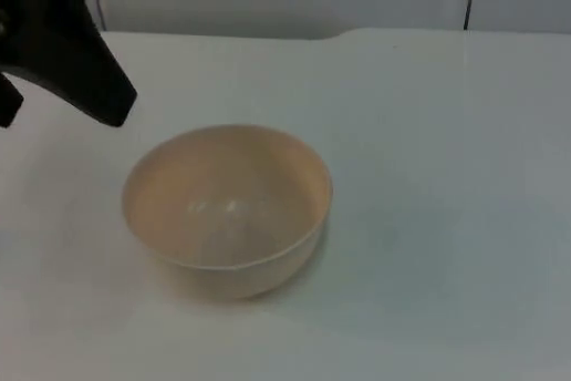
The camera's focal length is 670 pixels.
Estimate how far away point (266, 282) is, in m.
0.46
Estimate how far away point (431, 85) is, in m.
0.66
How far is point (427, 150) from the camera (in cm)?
59.9
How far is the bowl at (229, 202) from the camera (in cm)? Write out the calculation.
Actual size ~ 13.8 cm
Opposite edges: (169, 140), (300, 267)
Apparent size = sqrt((300 - 169)**2 + (267 - 140)**2) = 182 px
Distance from the camera = focal length * actual size / apparent size = 670 * 13.8 / 182 = 50.8 cm
